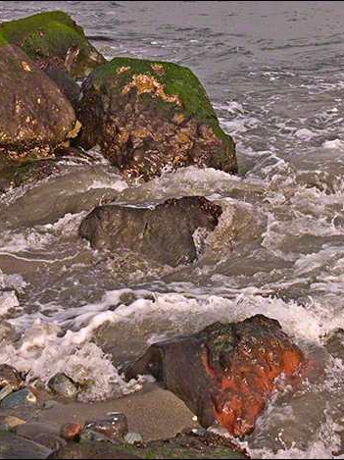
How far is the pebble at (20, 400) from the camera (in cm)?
476.6
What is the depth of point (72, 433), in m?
4.324
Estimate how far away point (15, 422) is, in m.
4.484
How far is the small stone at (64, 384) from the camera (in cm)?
496.1
